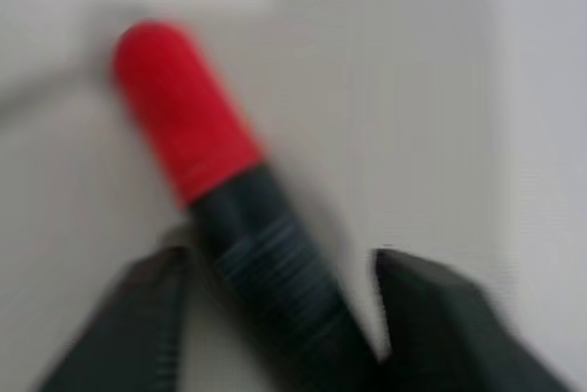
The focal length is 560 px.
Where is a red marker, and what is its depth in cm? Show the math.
Location: (183, 115)
Edge pixels: (247, 317), (329, 270)
Span in the image = sqrt((329 - 247)**2 + (317 - 270)**2) = 95 px
Real span ~ 1.6 cm
Depth = focal length * real span / span in the image = 560 * 1.6 / 95 = 9.4 cm
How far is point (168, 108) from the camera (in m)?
0.099
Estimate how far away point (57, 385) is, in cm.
6.7
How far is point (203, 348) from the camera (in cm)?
9.0
